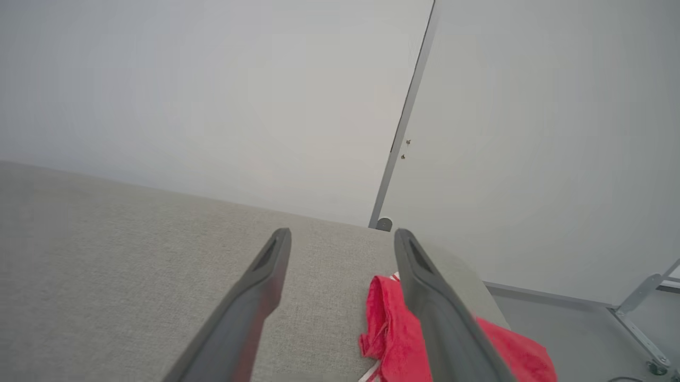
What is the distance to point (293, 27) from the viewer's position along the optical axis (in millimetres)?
490

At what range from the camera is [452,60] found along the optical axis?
0.544 metres

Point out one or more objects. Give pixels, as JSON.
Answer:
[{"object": "metal frame leg", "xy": [639, 338]}]

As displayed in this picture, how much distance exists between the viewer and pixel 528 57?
1.783ft

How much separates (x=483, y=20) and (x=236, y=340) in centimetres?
68.1

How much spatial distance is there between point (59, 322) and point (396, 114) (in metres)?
0.586

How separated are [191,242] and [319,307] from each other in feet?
0.605

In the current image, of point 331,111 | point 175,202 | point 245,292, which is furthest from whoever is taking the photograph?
point 331,111

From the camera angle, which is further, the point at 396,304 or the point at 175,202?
the point at 175,202

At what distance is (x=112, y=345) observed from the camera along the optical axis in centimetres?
20.9

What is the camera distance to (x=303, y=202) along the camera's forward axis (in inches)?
26.09

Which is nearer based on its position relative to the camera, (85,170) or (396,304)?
(396,304)

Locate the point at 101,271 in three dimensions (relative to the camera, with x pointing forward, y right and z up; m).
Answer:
(0.264, -0.248, -0.062)

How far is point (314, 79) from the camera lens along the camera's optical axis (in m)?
0.532

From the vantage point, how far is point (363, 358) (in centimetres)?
24.6

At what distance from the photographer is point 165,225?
35.1 cm

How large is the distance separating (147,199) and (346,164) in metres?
0.388

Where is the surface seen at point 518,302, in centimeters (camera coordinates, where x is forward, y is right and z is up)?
(93.7, 65.1, -33.1)
